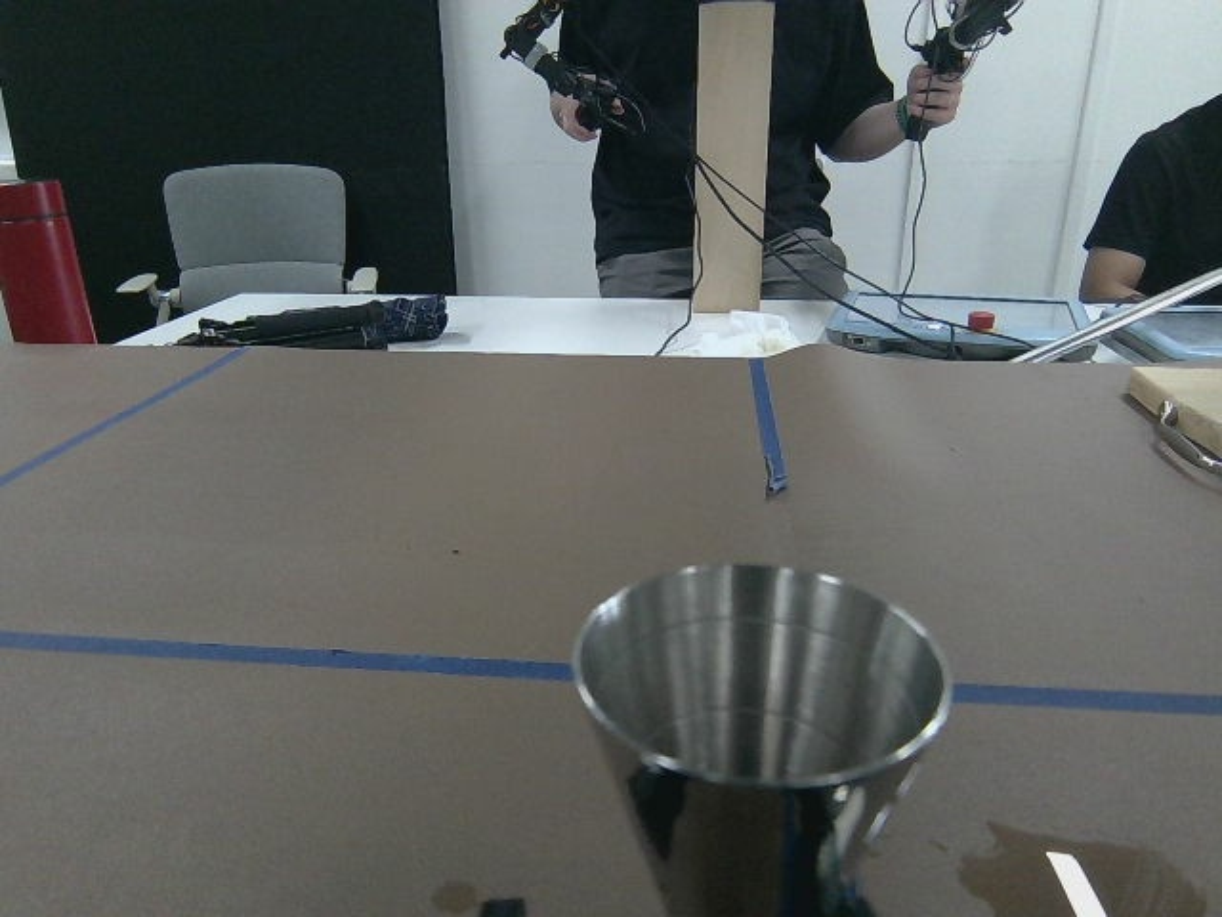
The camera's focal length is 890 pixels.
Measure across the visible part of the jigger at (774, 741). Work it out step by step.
True size ≈ 4.1 cm
Edge pixels: (602, 741), (928, 741)
Size in the image = 928 - 602 = 326 px
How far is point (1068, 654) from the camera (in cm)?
31.5
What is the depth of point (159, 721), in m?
0.287
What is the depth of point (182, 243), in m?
2.262
